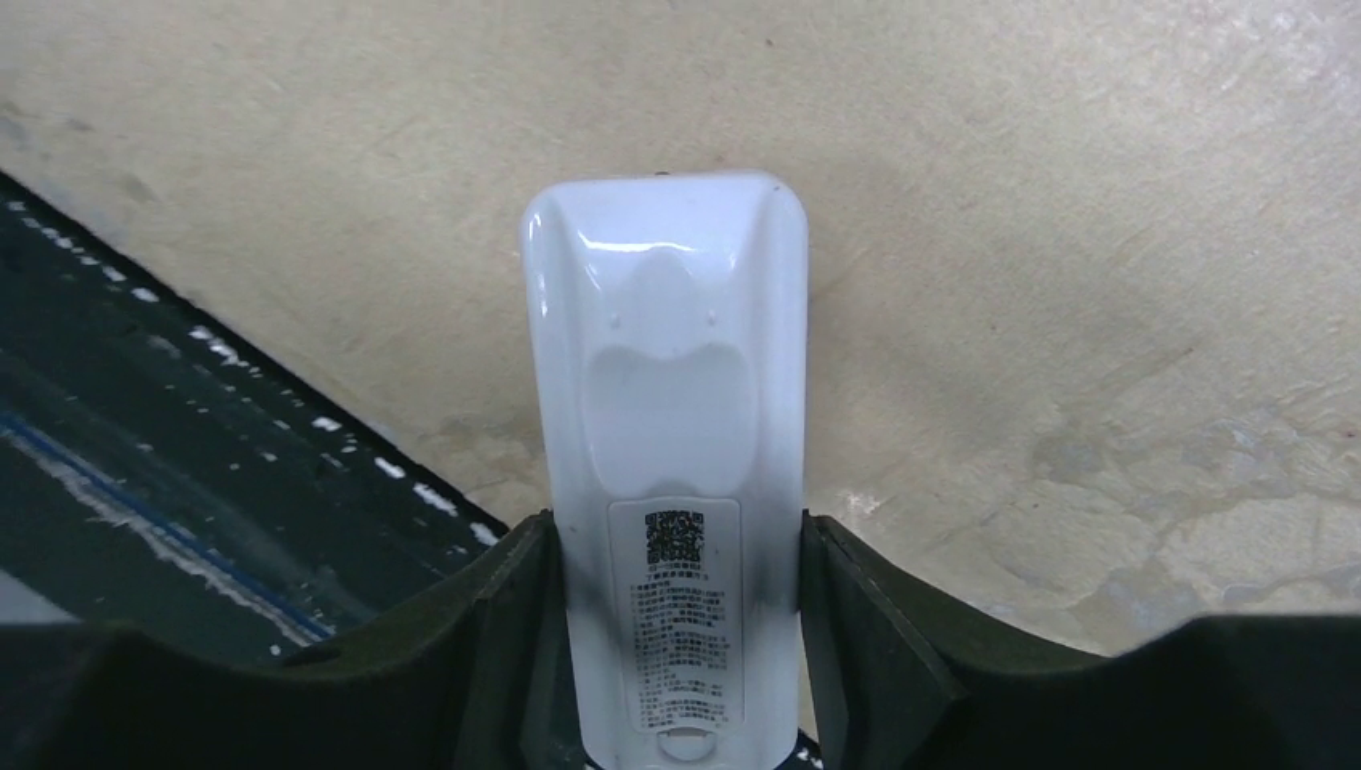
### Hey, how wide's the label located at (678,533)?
0.9 in

